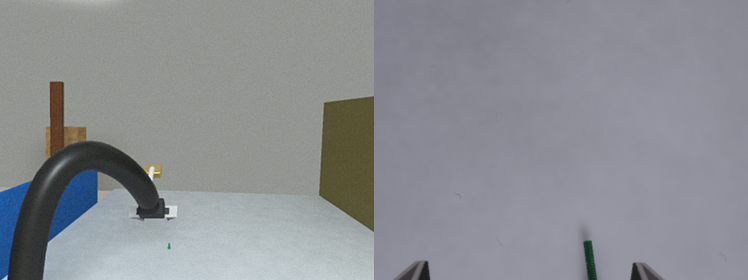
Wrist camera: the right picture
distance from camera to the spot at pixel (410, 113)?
296 mm
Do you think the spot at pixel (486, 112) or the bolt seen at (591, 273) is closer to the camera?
the bolt seen at (591, 273)
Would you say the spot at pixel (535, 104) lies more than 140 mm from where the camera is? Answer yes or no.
yes
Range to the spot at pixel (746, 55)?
373 mm
